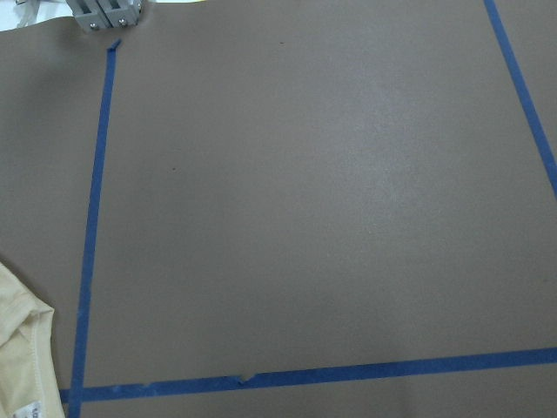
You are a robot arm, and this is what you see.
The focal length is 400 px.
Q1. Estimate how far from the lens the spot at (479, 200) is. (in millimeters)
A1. 331 mm

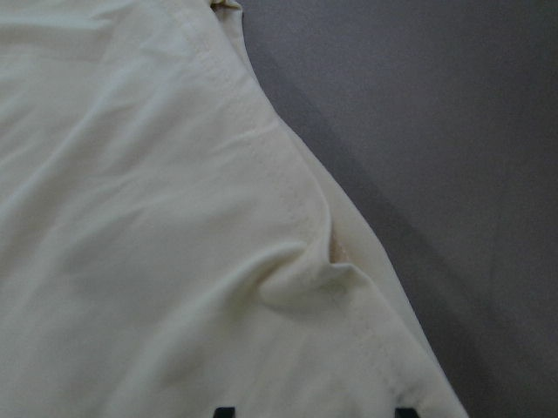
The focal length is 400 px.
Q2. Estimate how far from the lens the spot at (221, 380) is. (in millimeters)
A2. 173 mm

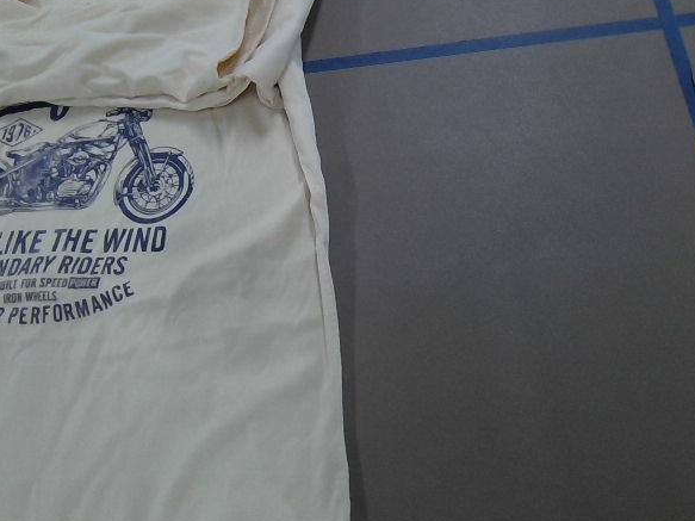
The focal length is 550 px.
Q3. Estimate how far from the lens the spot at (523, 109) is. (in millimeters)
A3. 340 mm

